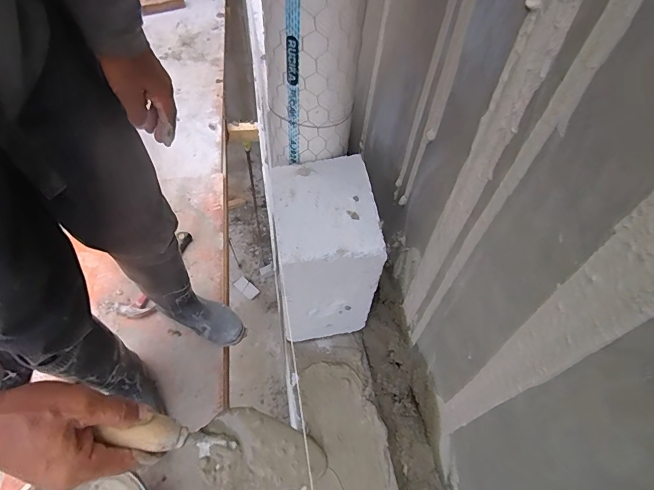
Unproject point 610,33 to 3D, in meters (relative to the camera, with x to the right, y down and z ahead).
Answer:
(0.120, -0.090, 0.163)

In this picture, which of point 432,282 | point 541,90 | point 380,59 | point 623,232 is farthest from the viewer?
point 380,59

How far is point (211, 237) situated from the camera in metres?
1.18

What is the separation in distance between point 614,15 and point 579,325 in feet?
0.47

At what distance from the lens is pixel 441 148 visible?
0.33 metres

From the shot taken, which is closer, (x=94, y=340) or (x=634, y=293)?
(x=634, y=293)

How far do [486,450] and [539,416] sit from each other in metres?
0.09

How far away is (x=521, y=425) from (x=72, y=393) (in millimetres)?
327

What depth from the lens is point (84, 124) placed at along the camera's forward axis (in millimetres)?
488

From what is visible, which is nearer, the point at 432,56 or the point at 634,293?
the point at 634,293

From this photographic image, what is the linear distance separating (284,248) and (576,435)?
243 mm

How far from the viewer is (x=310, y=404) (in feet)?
1.51

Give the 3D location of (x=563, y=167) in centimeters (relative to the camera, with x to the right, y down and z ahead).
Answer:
(12.0, -4.0, 19.5)

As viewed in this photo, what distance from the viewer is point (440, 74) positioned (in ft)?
1.02

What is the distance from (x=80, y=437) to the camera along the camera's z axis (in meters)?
0.30

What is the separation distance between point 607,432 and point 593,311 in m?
0.06

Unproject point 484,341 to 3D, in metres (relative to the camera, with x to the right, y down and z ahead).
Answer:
(0.119, 0.073, 0.291)

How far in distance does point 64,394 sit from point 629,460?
358mm

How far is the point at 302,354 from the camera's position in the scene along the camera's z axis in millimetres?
491

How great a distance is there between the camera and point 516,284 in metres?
0.25

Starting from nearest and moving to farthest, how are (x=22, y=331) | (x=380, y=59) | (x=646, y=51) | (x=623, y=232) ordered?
1. (x=646, y=51)
2. (x=623, y=232)
3. (x=380, y=59)
4. (x=22, y=331)

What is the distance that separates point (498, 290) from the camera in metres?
0.27

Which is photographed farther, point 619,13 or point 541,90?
point 541,90
